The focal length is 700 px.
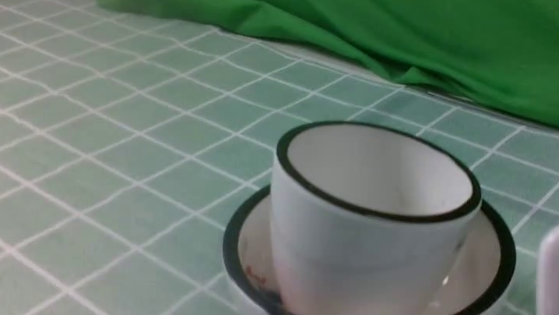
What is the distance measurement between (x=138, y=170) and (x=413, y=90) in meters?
0.20

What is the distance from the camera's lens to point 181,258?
35.2cm

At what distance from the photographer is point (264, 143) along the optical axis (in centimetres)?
44.7

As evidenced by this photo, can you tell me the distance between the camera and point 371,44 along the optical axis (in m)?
0.54

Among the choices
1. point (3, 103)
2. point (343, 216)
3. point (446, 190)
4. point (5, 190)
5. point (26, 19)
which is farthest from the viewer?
point (26, 19)

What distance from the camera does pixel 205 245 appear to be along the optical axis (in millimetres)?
360

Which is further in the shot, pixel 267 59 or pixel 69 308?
pixel 267 59

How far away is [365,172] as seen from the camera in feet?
0.92

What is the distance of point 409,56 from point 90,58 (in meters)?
0.25

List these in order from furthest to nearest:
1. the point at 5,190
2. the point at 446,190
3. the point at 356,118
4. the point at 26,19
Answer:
the point at 26,19 > the point at 356,118 > the point at 5,190 > the point at 446,190

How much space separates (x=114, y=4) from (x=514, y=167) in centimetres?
41.8

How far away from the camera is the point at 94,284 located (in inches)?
13.37

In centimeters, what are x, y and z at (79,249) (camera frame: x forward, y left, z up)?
(36.4, 9.9, -4.6)

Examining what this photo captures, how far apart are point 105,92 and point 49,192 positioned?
130mm

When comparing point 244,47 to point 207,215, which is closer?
point 207,215

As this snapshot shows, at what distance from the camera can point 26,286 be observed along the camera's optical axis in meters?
0.34

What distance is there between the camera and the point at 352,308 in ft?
0.82

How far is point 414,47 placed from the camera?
20.62 inches

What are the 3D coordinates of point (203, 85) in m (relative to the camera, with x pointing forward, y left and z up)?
(0.527, 0.054, 0.052)

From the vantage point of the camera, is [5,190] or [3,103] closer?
[5,190]

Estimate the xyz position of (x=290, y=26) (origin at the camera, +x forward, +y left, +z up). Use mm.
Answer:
(582, -9, 106)

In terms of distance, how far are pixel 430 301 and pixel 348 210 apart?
0.05m

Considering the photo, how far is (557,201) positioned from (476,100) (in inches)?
5.10
